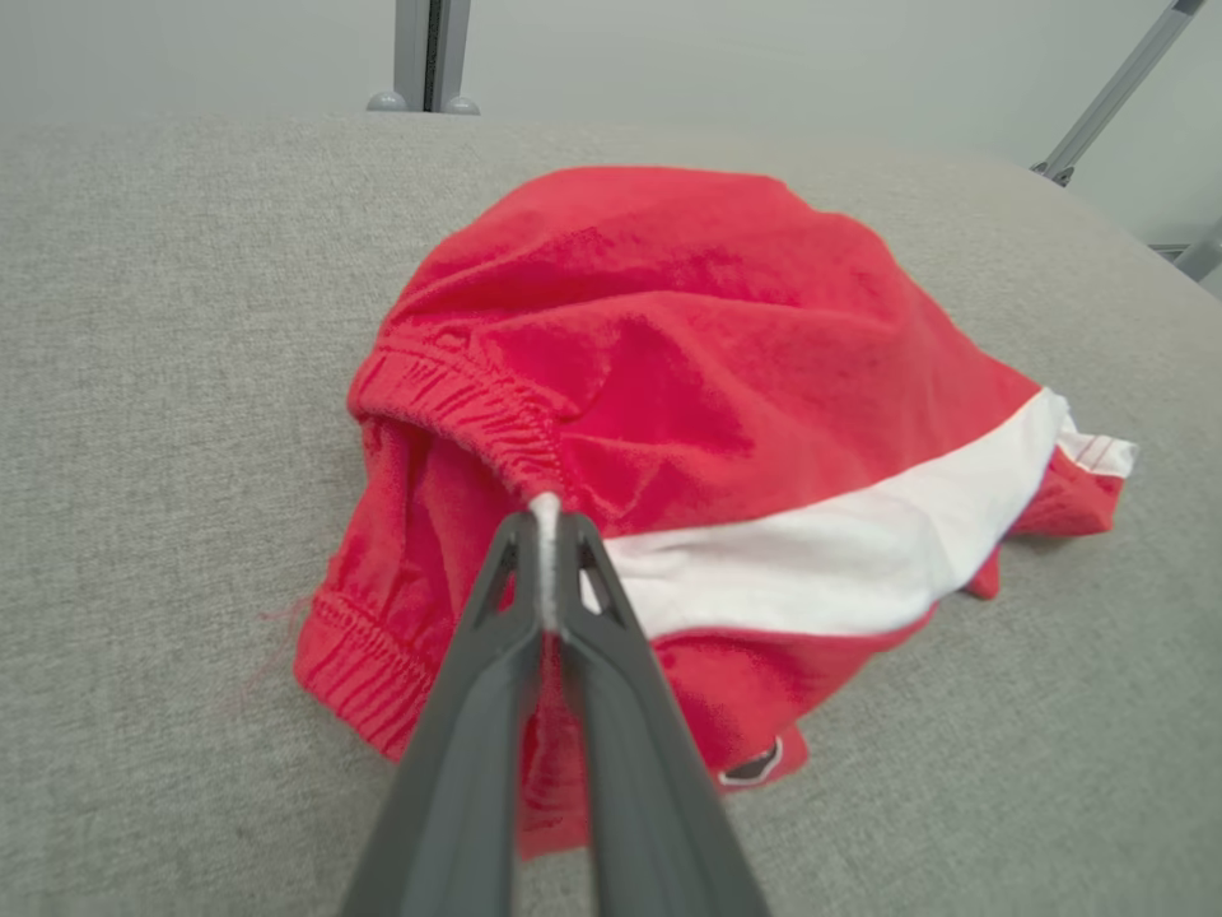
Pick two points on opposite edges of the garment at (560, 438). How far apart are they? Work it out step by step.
Real size ≈ 12.2 cm
Edge pixels: (396, 303), (851, 676)
Size in the image = √((851 - 396)² + (676 - 303)²) = 588 px
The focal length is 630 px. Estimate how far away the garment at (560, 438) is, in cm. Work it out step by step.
Distance = focal length · real size / size in the image = 630 · 12.2 / 588 = 13.1 cm
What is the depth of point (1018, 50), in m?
0.79
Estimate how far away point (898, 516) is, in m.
0.14
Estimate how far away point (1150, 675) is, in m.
0.20
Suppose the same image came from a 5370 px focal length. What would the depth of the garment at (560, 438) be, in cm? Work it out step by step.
Distance = focal length · real size / size in the image = 5370 · 12.2 / 588 = 111.4 cm
